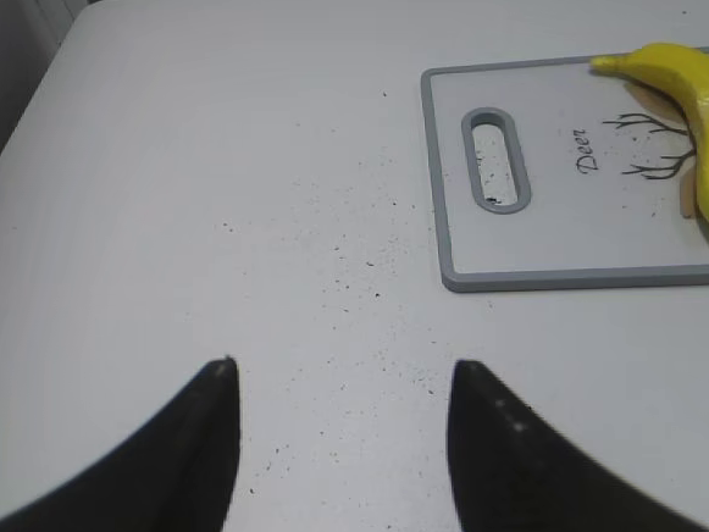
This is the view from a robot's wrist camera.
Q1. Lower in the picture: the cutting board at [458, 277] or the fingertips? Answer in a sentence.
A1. The fingertips are lower in the picture.

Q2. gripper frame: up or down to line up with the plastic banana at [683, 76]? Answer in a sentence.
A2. For pointing at the plastic banana at [683, 76], the required vertical shift in the gripper frame is up.

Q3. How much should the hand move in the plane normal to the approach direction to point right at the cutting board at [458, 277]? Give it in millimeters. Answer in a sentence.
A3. The in-plane displacement from the gripper axis to the cutting board at [458, 277] amounts to 76 millimeters right and 81 millimeters down.

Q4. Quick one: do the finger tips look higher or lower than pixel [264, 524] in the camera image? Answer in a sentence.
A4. In the camera image, the finger tips appear higher than pixel [264, 524].

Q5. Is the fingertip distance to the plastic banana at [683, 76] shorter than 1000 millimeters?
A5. yes

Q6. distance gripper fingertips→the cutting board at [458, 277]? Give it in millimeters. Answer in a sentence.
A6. The Euclidean distance from the gripper fingertips to the cutting board at [458, 277] is 274 millimeters.

